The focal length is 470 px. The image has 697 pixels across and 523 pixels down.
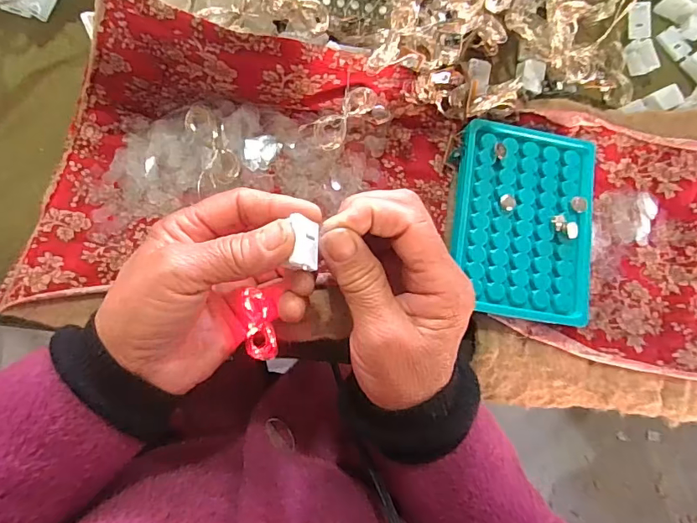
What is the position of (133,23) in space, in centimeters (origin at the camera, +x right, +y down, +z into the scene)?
(-12.1, -13.4, 24.6)

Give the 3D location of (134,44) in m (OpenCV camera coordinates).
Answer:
(-0.126, -0.127, 0.257)

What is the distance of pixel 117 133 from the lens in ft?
0.978

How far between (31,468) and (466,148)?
12.43 inches

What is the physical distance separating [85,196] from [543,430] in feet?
3.523

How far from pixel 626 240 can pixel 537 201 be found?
0.087 m

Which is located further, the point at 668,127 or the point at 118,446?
the point at 668,127

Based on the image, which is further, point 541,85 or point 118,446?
point 541,85

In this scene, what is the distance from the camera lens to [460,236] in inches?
13.28

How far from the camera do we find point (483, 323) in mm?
342

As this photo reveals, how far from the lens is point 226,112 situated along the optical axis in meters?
0.309

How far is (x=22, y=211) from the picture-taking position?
11.56 inches

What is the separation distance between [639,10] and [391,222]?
31.9cm

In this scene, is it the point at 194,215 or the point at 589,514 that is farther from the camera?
the point at 589,514

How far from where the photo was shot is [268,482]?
0.979 ft

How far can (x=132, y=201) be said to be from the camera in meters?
0.300

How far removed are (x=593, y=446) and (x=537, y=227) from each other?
980 mm

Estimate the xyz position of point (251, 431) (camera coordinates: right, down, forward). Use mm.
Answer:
(-69, 118, 334)

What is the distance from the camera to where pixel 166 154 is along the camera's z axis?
303 millimetres

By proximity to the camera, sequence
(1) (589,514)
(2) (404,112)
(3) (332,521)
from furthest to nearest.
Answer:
(1) (589,514) → (2) (404,112) → (3) (332,521)

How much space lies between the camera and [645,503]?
114.4 cm

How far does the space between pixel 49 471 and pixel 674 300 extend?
421 mm

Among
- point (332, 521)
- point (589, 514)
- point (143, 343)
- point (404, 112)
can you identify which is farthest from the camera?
point (589, 514)
